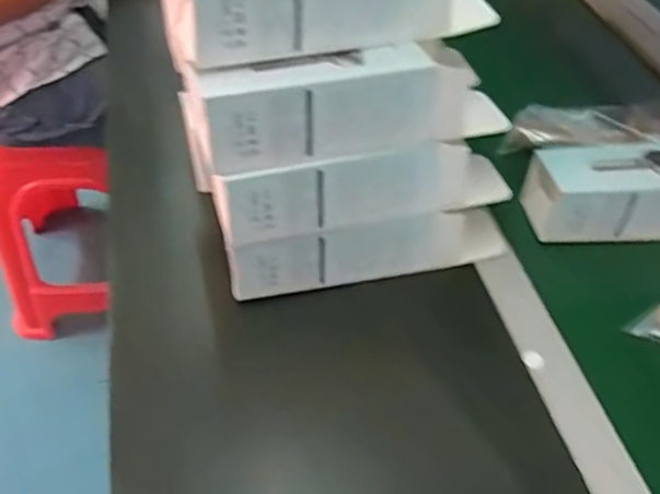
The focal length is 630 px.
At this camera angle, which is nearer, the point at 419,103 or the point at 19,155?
the point at 419,103

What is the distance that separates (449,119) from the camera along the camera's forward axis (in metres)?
0.462

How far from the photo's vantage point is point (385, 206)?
1.581ft

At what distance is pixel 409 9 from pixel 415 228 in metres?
0.166

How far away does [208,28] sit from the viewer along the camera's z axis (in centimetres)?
39.1

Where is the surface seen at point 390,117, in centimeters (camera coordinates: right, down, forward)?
(4.2, -9.1, 44.4)

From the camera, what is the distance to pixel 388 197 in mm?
479

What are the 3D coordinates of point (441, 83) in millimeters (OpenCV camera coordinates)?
(79, -115, 444)

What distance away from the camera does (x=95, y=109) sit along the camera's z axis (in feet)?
3.207

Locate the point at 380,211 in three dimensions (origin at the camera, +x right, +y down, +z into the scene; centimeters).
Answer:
(3.9, -2.7, 48.3)

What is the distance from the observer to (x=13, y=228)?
3.768 ft

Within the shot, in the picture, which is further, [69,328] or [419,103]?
[69,328]

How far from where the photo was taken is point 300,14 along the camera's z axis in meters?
0.406

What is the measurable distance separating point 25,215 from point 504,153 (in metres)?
1.232

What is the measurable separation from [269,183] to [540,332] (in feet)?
0.806

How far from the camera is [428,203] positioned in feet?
1.619

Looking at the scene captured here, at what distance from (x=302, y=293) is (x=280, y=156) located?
0.130 meters

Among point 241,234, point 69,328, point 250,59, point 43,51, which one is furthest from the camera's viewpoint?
point 69,328

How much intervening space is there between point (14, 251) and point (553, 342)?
1035mm

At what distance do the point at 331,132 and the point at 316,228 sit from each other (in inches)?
3.05

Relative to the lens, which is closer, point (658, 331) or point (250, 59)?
point (250, 59)

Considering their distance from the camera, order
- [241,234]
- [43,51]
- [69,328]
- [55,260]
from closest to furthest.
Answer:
[241,234] < [43,51] < [69,328] < [55,260]

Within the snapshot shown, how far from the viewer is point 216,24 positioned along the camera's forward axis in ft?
1.279
